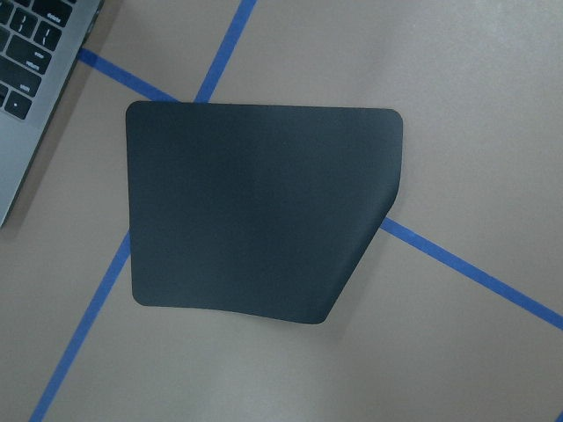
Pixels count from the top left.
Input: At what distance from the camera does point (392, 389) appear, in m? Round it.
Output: 0.34
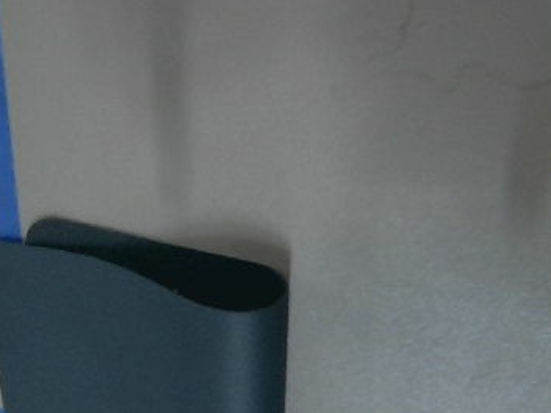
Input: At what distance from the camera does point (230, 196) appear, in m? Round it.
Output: 0.20
